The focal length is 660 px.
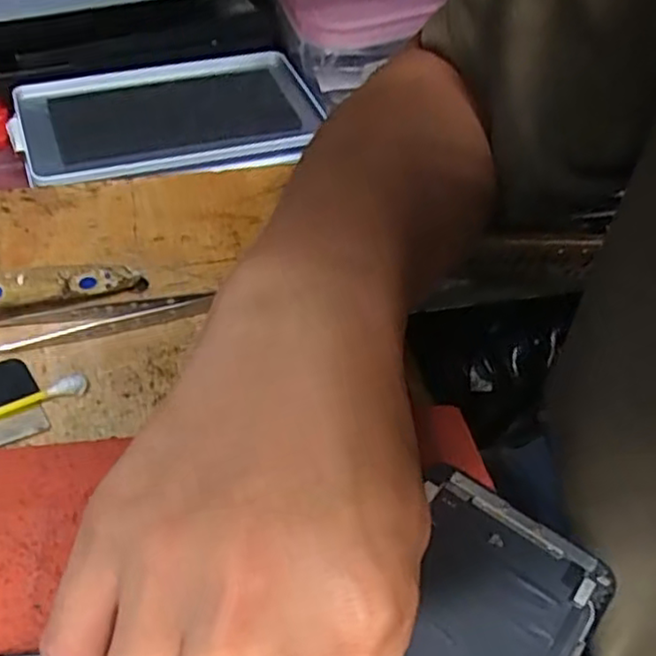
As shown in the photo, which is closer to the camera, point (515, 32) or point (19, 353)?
point (19, 353)

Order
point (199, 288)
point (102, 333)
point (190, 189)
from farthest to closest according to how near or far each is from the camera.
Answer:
point (190, 189) > point (199, 288) > point (102, 333)

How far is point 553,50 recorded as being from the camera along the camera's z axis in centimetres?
31.1

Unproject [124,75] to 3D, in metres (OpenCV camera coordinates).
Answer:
(-0.136, -0.161, 0.439)

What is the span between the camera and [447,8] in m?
0.350

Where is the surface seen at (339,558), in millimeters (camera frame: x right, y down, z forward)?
(2, 50, 140)

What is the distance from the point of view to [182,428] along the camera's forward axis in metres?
0.170

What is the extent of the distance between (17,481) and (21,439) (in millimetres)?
22

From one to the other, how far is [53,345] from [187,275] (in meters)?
0.075

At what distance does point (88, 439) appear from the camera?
0.251 m

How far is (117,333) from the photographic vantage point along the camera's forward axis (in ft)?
0.954

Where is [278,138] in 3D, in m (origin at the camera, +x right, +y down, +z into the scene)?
(-0.035, -0.111, 0.418)

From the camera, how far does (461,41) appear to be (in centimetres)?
34.0

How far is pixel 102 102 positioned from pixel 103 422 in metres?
0.252

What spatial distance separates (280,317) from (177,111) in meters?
0.276

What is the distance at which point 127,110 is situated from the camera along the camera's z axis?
1.390ft

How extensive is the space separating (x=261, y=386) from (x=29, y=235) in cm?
20.8

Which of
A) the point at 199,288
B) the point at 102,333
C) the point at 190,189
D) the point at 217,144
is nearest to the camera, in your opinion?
the point at 102,333

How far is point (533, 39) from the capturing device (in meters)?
0.309

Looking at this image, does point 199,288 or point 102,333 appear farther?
point 199,288

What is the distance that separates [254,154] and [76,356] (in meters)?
0.184

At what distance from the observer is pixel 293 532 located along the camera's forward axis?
0.467 feet

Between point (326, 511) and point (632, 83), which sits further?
point (632, 83)
